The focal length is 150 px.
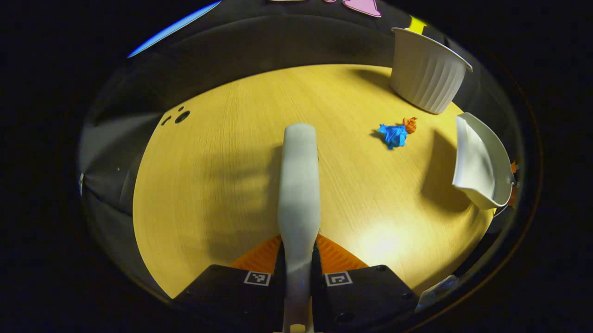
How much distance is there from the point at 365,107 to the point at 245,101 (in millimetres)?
246

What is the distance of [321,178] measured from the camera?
177 mm

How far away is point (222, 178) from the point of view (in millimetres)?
187

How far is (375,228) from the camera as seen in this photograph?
0.140 m

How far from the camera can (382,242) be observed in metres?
0.130

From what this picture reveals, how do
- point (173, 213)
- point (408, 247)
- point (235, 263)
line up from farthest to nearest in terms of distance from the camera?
point (173, 213) > point (408, 247) > point (235, 263)

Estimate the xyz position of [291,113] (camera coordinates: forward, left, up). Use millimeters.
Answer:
(239, 8, 110)

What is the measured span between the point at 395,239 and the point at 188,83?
57.9cm

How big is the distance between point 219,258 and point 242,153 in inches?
6.60

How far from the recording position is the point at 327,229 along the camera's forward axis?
147mm

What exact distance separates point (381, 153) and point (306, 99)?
18.1cm

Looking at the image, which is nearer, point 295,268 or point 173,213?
point 295,268

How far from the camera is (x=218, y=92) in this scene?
1.047 feet

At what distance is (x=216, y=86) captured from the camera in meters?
0.332

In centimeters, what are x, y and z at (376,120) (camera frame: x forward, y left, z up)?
(22.0, -14.1, 9.8)

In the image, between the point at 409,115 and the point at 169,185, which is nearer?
the point at 169,185

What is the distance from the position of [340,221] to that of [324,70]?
1.425ft

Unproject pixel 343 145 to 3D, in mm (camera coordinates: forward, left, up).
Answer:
(198, -67, 38)

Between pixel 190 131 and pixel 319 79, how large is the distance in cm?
33.0

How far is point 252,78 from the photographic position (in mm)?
334

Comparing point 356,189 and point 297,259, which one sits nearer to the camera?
point 297,259

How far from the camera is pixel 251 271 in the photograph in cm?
6.9

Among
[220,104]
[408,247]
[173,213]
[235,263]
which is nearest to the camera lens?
[235,263]
